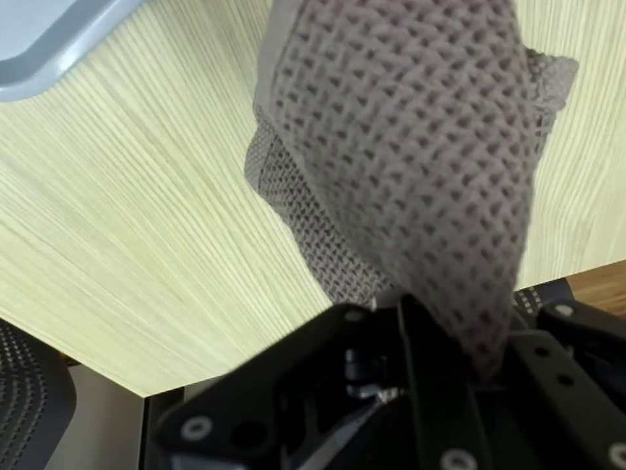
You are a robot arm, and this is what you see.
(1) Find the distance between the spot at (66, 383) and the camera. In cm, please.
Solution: 85.9 cm
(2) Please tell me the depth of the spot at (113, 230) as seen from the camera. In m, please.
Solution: 0.436 m
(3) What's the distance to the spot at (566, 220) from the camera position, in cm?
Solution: 52.5 cm
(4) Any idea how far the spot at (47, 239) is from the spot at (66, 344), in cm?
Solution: 19.2 cm
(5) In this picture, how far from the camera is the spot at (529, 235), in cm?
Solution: 53.8 cm
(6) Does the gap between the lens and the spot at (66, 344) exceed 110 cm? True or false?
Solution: False
